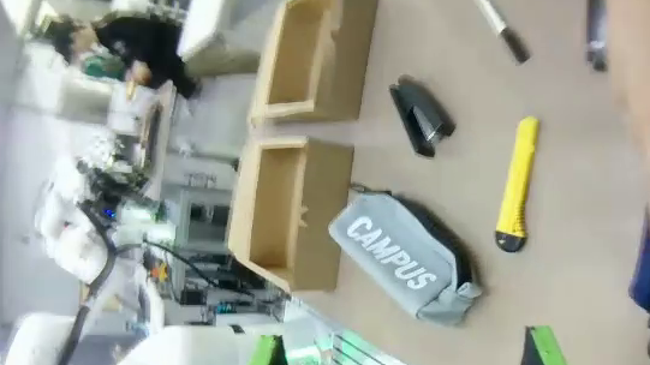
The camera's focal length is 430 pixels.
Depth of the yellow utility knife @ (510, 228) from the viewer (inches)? 17.7 inches.
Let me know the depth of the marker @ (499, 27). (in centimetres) 47.8 centimetres.
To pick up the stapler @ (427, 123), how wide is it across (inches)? 2.1 inches.
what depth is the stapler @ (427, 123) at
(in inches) 21.2 inches.
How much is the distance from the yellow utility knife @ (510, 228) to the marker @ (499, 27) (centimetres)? 24.9 centimetres.
